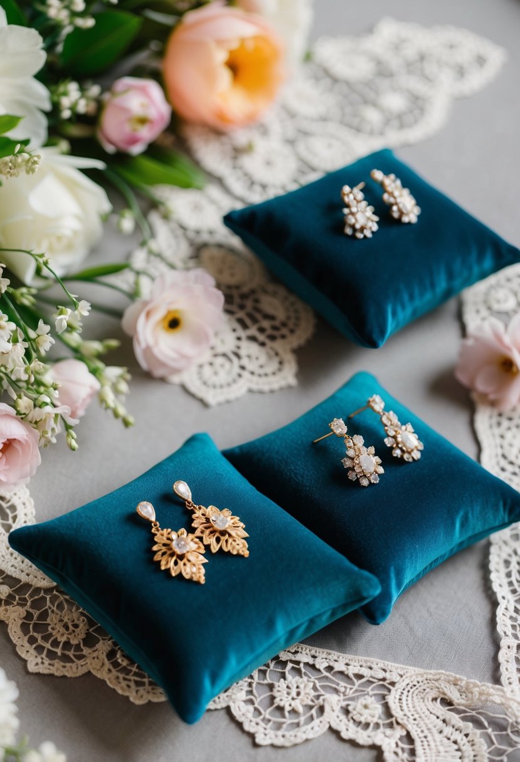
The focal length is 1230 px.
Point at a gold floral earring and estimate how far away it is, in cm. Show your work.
Location: (175, 548)
Opposite edges: (138, 504), (204, 581)
Size in pixels = √((204 - 138)² + (581 - 504)²) = 101 px
Physical size ≈ 3.6 cm
Distance from the camera = focal length · physical size / size in pixels = 1230 · 3.6 / 101 = 43.8 cm
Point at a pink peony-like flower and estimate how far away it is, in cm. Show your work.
Location: (174, 321)
Opposite edges: (142, 367), (208, 274)
Size in pixels = √((208 - 142)² + (367 - 274)²) = 114 px
Physical size ≈ 4.8 cm
Distance from the camera = focal length · physical size / size in pixels = 1230 · 4.8 / 114 = 51.8 cm
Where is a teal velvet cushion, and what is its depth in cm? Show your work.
Location: (186, 608)
Opposite edges: (9, 538), (354, 608)
Size in pixels = √((354 - 9)² + (608 - 538)²) = 352 px
Physical size ≈ 12.4 cm
Distance from the camera = focal length · physical size / size in pixels = 1230 · 12.4 / 352 = 43.3 cm
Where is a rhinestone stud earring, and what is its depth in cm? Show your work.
Location: (395, 431)
Opposite edges: (368, 400), (418, 459)
Size in pixels = √((418 - 368)² + (459 - 400)²) = 77 px
Physical size ≈ 3.0 cm
Distance from the camera = focal length · physical size / size in pixels = 1230 · 3.0 / 77 = 47.9 cm
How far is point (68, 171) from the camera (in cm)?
52.1
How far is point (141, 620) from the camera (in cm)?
42.5
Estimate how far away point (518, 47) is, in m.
0.69
